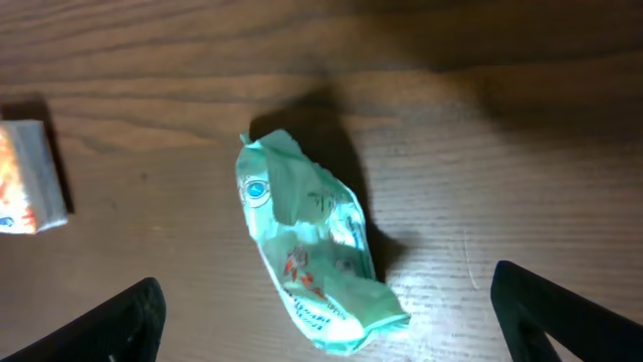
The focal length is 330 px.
How much space is there between your fingertips and the packet at pixel [312, 252]?
[a] 81 mm
[b] 52 mm
b
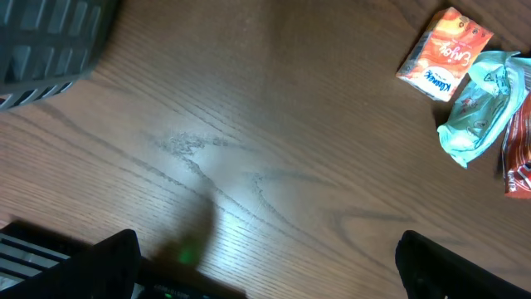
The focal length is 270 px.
How much space is there between your fingertips and the orange packet at pixel [443, 54]?
[a] 174 mm
[b] 401 mm
[c] 264 mm
[d] 115 mm
c
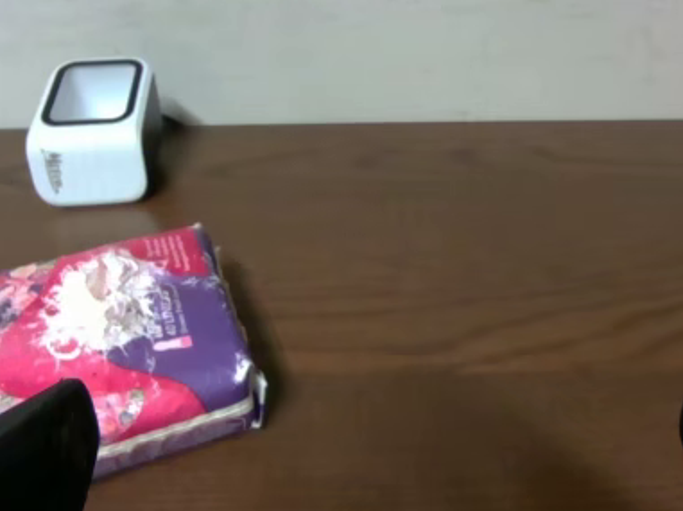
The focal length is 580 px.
How much space is there between your fingertips and the pink-and-purple packet?
[a] 305 mm
[b] 196 mm
b
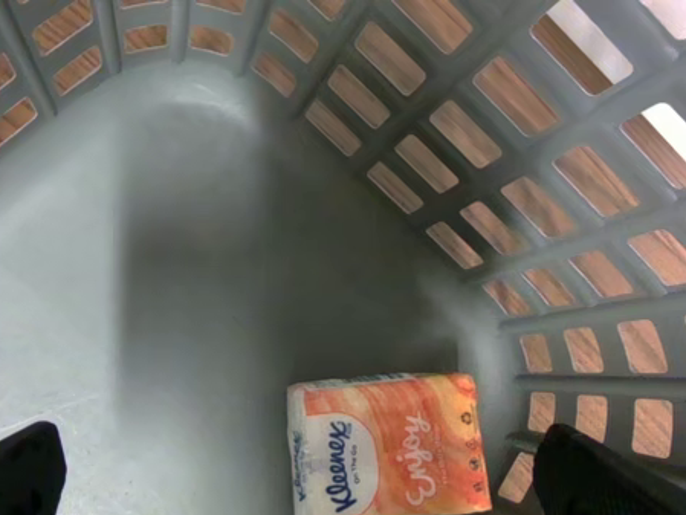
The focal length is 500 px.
How much space is there between your fingertips and the orange Kleenex pack?
[a] 152 mm
[b] 96 mm
b
